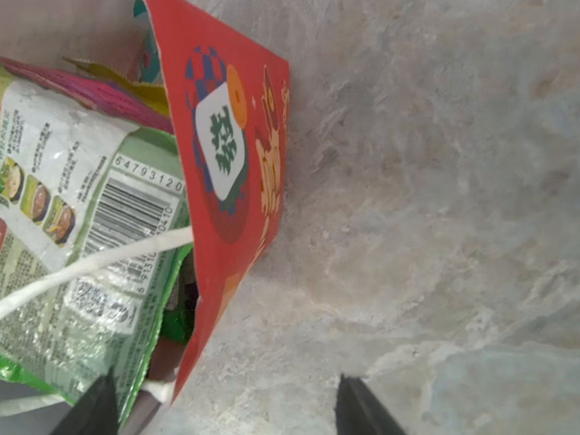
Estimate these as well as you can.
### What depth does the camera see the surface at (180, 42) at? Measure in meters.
0.109 m.

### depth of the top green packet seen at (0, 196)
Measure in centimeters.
14.0 cm.

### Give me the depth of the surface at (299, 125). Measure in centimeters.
33.2 cm.

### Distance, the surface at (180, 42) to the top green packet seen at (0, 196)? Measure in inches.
4.1 in.

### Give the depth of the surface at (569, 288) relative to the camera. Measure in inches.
10.4 in.

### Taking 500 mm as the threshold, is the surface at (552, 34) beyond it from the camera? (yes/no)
No.

